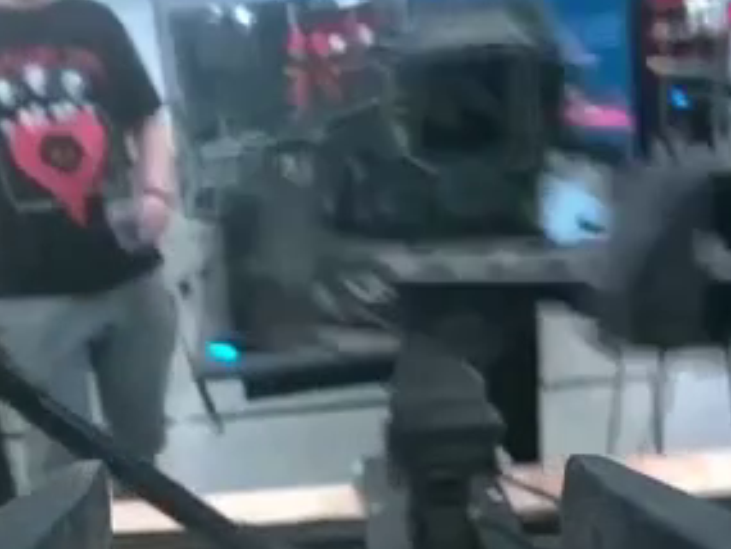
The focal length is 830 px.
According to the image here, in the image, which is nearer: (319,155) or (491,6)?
(319,155)

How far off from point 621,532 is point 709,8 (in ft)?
15.989

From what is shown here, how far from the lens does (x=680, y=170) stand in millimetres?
269

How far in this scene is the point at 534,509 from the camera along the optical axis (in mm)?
720

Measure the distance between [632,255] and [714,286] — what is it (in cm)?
3.3

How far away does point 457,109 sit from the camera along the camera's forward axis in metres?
0.310

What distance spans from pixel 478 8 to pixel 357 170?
3.59 inches

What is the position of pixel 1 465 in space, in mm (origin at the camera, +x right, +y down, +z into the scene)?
(-287, 150, 614)

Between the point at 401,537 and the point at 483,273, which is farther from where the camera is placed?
the point at 401,537

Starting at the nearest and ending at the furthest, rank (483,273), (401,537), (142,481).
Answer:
(483,273), (142,481), (401,537)

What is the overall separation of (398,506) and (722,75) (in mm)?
4308

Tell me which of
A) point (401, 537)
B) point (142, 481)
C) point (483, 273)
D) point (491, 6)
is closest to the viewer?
point (483, 273)

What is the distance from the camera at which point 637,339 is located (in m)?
0.257

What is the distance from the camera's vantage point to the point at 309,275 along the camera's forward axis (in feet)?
0.974

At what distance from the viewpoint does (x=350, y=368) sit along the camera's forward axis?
1.026 meters

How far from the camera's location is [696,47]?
14.914 feet

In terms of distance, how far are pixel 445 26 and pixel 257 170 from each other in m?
0.089

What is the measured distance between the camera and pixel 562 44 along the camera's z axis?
314mm

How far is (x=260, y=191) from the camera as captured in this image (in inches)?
12.22

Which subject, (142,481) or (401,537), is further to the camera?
(401,537)

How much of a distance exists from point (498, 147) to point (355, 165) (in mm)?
51

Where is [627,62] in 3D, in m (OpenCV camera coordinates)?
(0.262, -0.213, 0.908)

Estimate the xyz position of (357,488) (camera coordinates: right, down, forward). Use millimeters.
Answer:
(-9, 205, 787)
